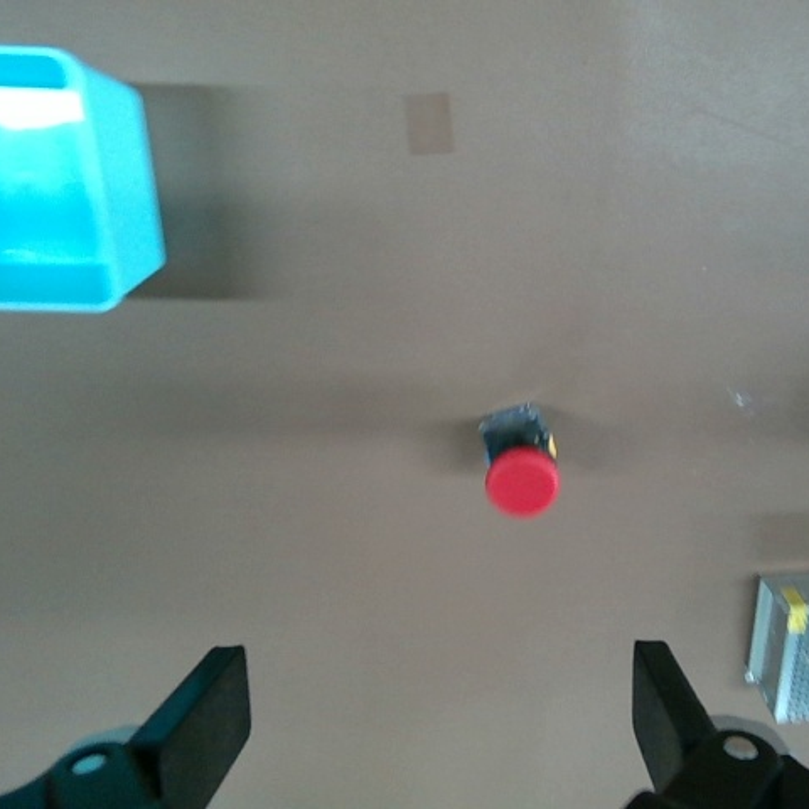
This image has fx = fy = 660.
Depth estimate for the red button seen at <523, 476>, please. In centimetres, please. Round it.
~34 centimetres
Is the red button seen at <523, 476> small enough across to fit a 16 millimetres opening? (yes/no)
no
